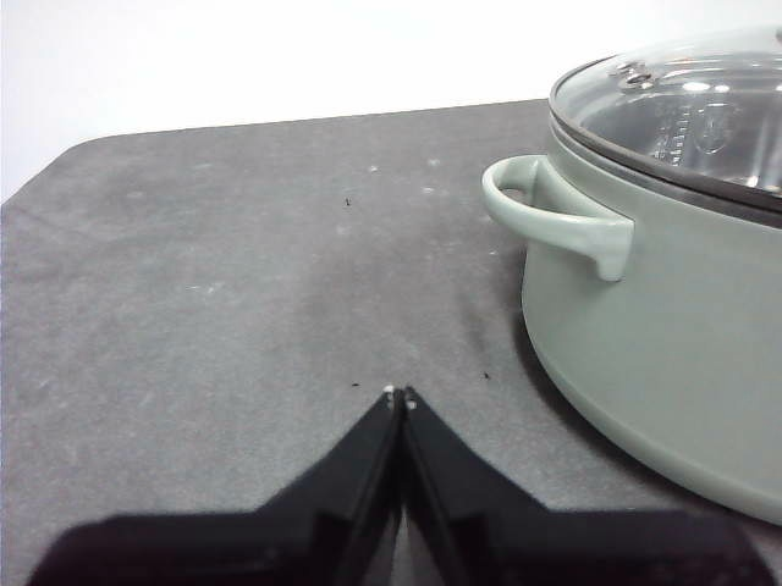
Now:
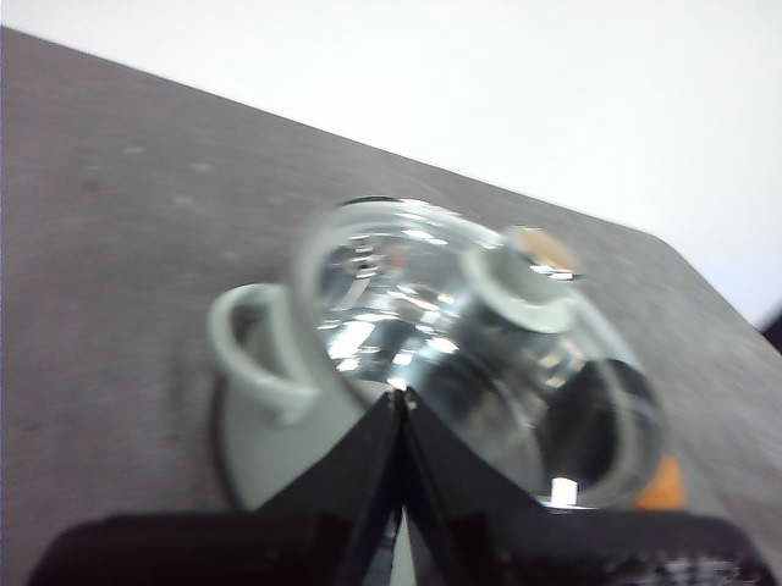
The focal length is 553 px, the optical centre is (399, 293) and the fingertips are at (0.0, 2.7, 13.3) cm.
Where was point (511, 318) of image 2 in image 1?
out of view
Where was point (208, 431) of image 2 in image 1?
[521, 365]
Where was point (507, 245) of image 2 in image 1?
out of view
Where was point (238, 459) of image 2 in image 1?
[561, 366]
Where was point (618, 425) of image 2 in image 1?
out of view
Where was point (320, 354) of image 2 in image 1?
[613, 169]
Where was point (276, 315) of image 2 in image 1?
[544, 174]
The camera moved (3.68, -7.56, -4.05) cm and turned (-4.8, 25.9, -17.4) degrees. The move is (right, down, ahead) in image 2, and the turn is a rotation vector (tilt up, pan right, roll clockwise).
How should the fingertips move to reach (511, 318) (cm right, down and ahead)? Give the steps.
Match in image 1: out of view, so can't triangulate
Depth ~ 28.5 cm
Right of the camera = (x - centre x) * depth / focal length = (511 - 399) * 28.5 / 553 = 5.8 cm
Down from the camera = (y - centre y) * depth / focal length = (318 - 293) * 28.5 / 553 = 1.3 cm
Offset = (right, down, depth) - fingertips = (5.8, 1.3, 28.5) - (0.0, 2.7, 13.3) = (5.8, -1.4, 15.2) cm
Between the fingers? no
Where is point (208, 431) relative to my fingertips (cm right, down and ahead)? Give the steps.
Match in image 1: (521, 365)
Lens distortion: small
Without the rotation = (521, 365) rotated by (4.8, -25.9, 17.4) degrees = (250, 314)
Shift in y = 314 - 431 = -117 px
Pixels from centre = 314 - 293 = 21 px
Depth = (focal length * move down - pixels from centre * move ahead) / shift = (553 * (-7.56) - 21 * (-4.05)) / (-117) = (-4180.68 - (-85.05)) / (-117) = -4095.63 / (-117) = 35.0 cm
Right of the camera = (x - centre x) * depth / focal length = (208 - 399) * 35.0 / 553 = -12.1 cm
Down from the camera = (y - centre y) * depth / focal length = (431 - 293) * 35.0 / 553 = 8.7 cm
Offset = (right, down, depth) - fingertips = (-12.1, 8.7, 35.0) - (0.0, 2.7, 13.3) = (-12.1, 6.0, 21.7) cm
Between the fingers? no
